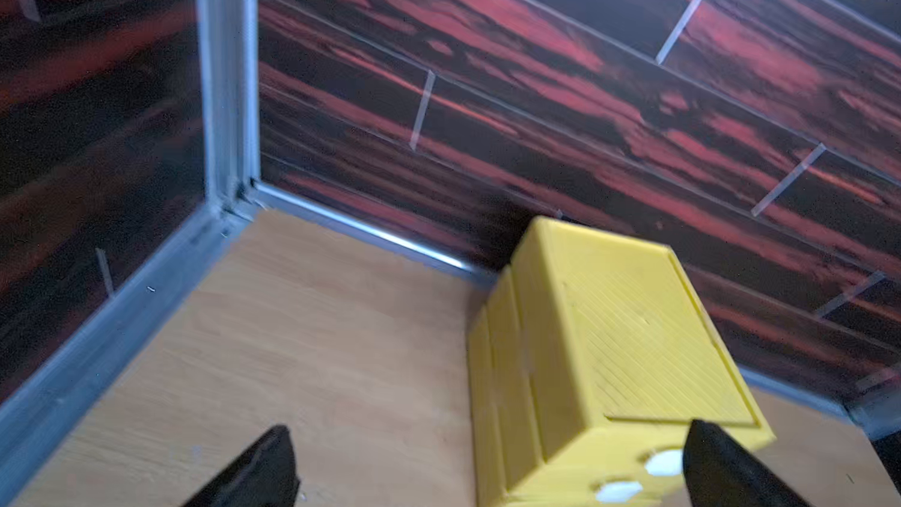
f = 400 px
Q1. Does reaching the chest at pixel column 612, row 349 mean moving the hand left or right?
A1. right

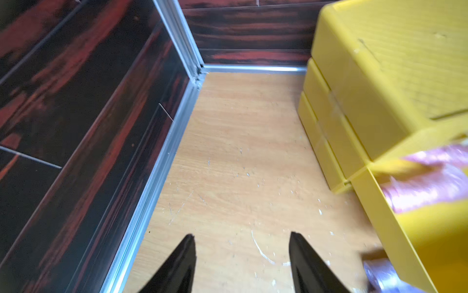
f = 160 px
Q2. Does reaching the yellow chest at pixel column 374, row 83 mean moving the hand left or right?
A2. right

